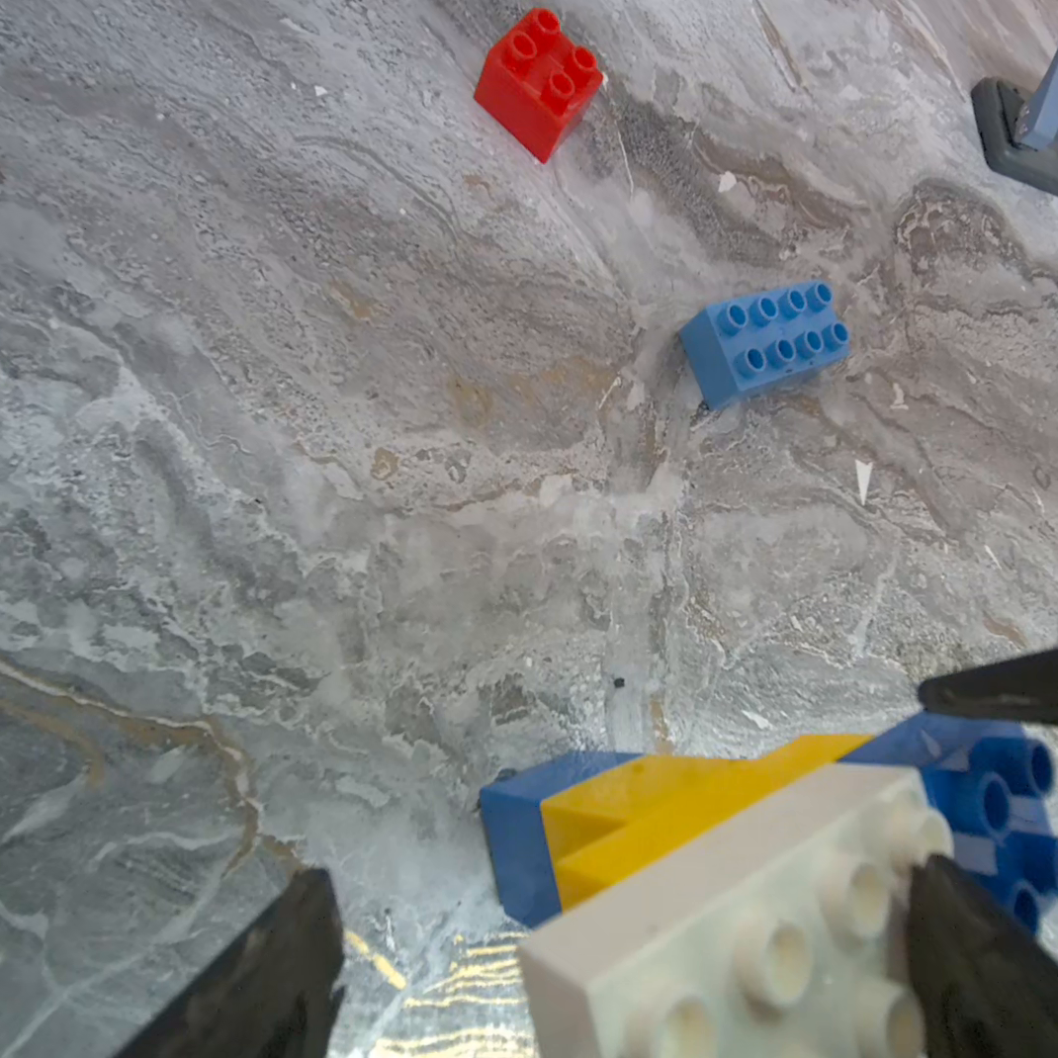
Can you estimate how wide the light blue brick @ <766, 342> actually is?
Approximately 0.032 m

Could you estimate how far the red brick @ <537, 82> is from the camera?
Approximately 0.224 m

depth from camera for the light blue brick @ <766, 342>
Approximately 0.246 m

